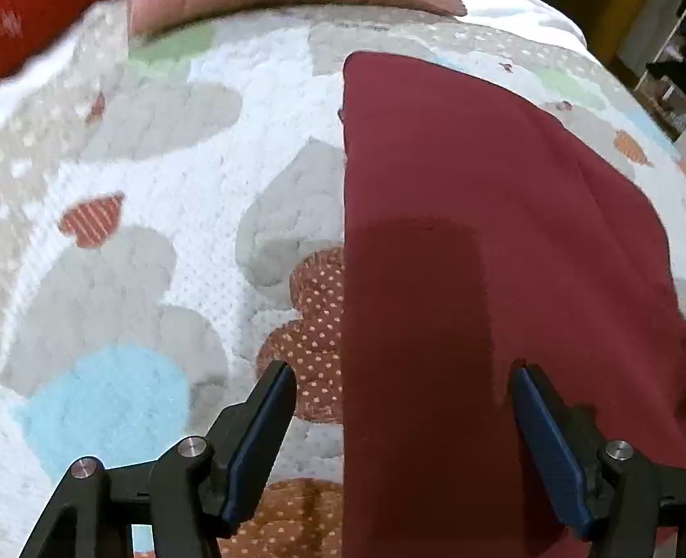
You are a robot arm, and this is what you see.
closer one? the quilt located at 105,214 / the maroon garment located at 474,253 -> Looks like the maroon garment.
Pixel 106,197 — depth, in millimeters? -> 206 millimeters.
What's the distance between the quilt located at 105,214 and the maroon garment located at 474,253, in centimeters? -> 19.9 centimeters or so.
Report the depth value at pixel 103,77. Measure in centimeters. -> Depth: 25.3 centimeters.
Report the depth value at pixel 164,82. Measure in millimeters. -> 266 millimeters from the camera.
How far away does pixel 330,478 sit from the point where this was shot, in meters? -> The camera is 0.145 meters from pixel 330,478.
